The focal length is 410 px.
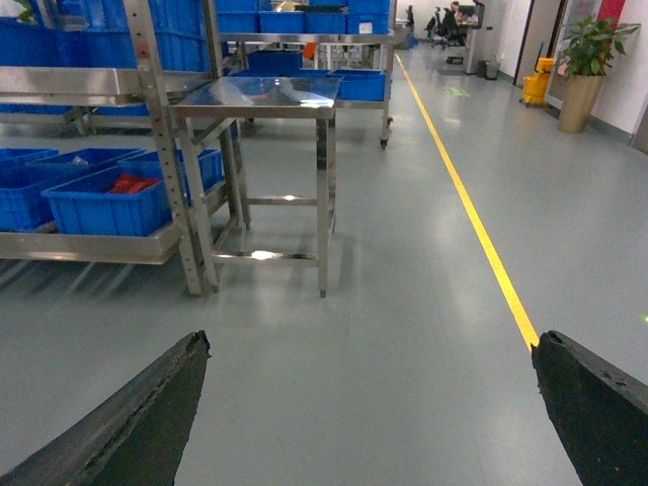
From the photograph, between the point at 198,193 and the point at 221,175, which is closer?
the point at 198,193

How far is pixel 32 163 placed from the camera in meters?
1.87

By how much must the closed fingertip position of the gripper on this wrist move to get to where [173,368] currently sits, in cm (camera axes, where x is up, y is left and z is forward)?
(-0.1, 4.1, -1.9)

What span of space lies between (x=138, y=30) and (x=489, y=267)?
5.559 ft

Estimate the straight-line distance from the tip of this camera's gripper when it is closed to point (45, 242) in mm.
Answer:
1706

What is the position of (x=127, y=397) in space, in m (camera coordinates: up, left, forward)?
(-0.027, 0.038, 0.074)

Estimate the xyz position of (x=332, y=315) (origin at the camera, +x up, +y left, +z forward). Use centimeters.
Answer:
(-26.1, -0.3, 164.2)

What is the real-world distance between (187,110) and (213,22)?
660 millimetres

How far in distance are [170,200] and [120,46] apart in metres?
0.65

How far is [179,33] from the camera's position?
1.60 metres

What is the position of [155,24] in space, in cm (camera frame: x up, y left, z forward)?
(84.8, 66.0, 151.3)

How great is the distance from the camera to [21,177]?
1.81 metres

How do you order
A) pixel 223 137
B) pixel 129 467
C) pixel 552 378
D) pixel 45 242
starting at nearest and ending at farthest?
pixel 129 467, pixel 552 378, pixel 45 242, pixel 223 137

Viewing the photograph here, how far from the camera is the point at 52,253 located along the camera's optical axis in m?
1.48

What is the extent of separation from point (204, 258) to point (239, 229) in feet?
2.05

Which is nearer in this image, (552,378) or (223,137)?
(552,378)

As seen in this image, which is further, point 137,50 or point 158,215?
point 158,215

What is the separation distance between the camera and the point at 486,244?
2.15 m

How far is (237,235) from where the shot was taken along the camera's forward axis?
2214 mm

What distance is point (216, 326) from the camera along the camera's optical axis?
1.58 meters

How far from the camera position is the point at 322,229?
1.55 m

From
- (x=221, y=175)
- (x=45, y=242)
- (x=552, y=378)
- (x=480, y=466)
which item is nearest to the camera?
(x=552, y=378)

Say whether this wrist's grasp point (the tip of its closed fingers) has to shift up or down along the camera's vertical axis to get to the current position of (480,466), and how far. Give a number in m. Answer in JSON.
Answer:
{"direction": "down", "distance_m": 0.566}

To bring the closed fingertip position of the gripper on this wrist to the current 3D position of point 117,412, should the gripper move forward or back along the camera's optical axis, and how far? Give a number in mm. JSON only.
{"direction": "back", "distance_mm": 31}

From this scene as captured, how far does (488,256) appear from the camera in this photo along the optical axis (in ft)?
6.71

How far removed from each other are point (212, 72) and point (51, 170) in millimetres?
857
